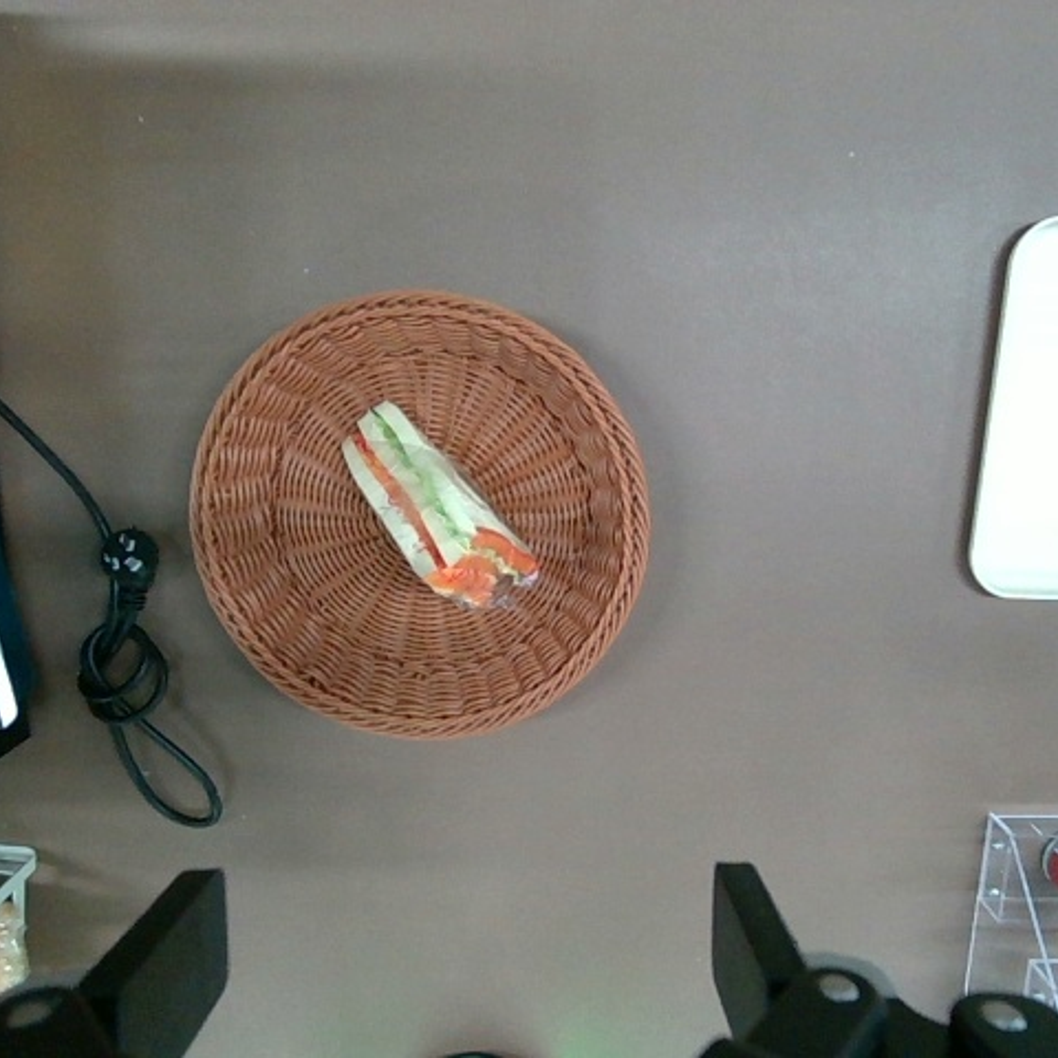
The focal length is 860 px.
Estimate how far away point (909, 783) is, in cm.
65.4
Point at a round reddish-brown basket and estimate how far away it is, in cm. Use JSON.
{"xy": [314, 594], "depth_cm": 59.0}
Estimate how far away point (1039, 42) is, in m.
0.57
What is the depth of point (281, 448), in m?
0.57
